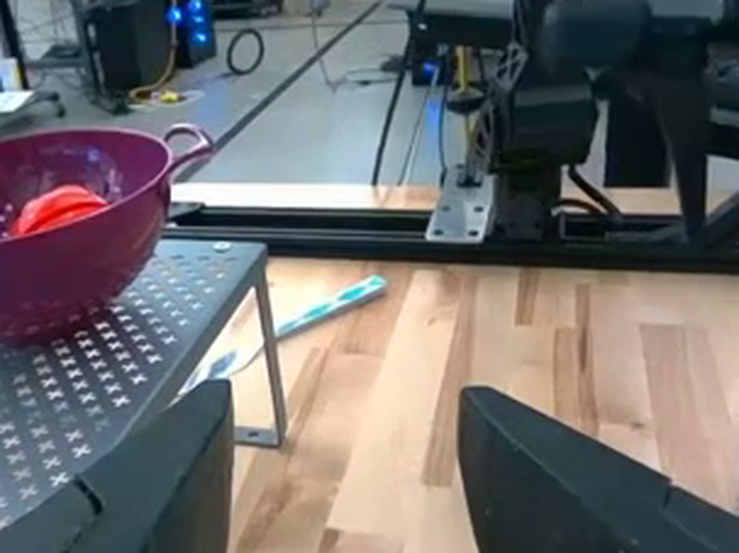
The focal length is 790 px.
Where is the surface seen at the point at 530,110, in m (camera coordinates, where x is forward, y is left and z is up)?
(0.612, -0.118, 0.125)

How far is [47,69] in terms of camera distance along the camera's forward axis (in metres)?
4.400

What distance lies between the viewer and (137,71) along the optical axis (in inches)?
159.26

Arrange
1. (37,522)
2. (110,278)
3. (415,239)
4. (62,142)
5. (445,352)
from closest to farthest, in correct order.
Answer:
1. (37,522)
2. (110,278)
3. (62,142)
4. (445,352)
5. (415,239)

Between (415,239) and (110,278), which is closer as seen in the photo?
(110,278)

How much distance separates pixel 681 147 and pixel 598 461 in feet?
0.888

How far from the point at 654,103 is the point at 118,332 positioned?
251 mm

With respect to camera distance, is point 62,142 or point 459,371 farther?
point 459,371

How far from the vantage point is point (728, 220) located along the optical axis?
65.0 centimetres

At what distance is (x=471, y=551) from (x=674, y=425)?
0.535ft

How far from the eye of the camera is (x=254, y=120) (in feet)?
12.087

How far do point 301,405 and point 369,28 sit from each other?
471.6cm

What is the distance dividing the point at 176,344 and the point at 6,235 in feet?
0.427

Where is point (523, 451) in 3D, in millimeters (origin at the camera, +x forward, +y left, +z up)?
(87, -16, -19)

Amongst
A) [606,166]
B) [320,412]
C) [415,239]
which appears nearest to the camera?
[320,412]

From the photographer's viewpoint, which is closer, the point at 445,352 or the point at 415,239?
the point at 445,352

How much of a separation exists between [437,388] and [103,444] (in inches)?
11.35

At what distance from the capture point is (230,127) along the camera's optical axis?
11.642 feet

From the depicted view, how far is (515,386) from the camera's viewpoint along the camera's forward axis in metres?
0.539

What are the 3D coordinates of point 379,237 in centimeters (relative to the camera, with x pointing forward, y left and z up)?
(72.3, -0.6, 3.5)

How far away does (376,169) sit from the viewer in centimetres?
298.8

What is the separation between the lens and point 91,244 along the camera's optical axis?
32.2 centimetres

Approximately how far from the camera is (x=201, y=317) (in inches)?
14.61
